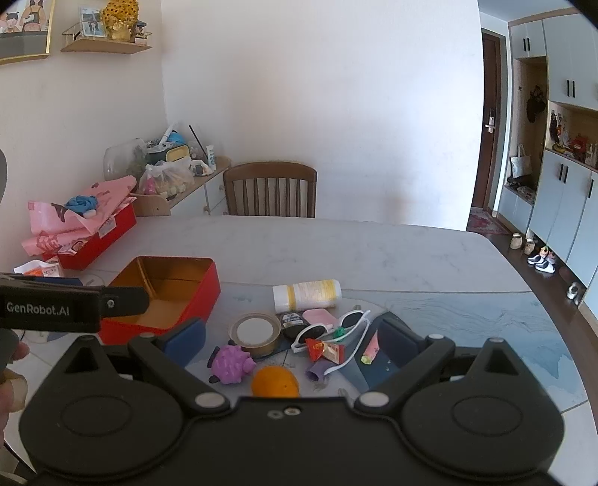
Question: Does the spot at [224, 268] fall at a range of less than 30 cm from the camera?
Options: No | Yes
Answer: No

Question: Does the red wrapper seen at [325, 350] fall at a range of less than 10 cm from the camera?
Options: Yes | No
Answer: No

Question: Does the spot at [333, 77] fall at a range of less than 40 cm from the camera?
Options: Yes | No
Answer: No

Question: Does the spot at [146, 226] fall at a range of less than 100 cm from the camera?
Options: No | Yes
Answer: Yes

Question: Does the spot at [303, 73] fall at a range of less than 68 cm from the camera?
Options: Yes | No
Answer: No

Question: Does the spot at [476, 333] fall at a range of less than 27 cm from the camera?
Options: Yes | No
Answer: No

